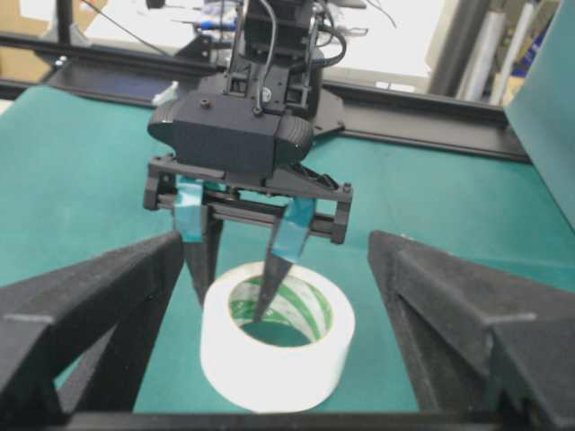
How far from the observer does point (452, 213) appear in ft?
2.062

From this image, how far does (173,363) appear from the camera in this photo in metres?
0.414

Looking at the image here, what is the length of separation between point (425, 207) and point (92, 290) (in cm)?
56.3

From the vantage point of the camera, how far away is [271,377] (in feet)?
1.118

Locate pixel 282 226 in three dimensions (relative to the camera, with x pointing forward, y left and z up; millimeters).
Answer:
(346, 1, -2)

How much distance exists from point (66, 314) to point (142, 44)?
3.428 feet

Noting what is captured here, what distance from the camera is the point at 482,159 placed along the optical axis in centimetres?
74.4

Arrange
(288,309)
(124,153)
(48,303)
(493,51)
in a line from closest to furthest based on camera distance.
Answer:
(48,303) → (288,309) → (124,153) → (493,51)

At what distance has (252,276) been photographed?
388 millimetres

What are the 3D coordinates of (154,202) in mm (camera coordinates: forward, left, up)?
(350, 78, 13)

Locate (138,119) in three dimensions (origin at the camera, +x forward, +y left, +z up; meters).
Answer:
(0.710, 0.177, 0.127)

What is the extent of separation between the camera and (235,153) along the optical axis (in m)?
0.308

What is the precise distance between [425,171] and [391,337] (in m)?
0.290

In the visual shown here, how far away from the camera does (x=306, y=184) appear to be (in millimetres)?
335

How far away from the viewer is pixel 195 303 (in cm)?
46.6

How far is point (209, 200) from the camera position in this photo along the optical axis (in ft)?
1.159

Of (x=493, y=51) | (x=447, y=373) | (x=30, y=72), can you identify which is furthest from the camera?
(x=493, y=51)

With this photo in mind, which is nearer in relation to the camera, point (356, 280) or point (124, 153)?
point (356, 280)

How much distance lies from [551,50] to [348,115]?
0.274 metres

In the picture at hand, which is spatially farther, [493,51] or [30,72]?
[493,51]

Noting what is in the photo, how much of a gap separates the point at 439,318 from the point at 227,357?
0.852 feet

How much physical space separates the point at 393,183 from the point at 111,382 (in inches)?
22.56

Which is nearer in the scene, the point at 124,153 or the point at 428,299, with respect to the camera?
the point at 428,299
